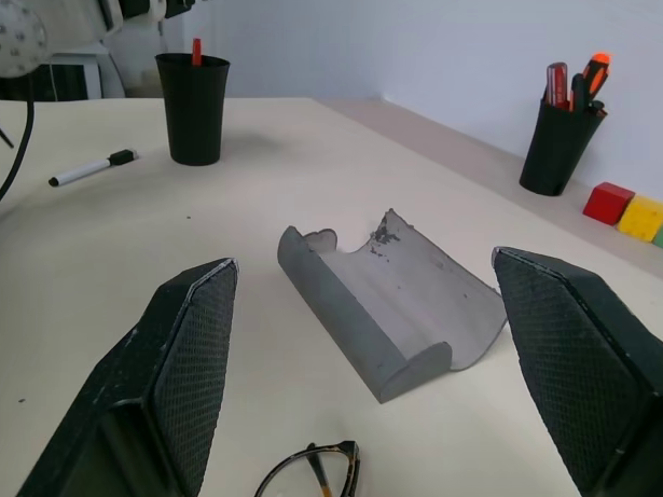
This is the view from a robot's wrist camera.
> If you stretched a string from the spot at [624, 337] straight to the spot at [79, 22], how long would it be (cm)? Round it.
About 38cm
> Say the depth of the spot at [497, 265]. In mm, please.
About 99mm
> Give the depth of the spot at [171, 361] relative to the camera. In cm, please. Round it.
About 6cm
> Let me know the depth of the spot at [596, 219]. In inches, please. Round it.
About 22in
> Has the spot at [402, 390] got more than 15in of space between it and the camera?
No
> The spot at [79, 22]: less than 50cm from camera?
Yes
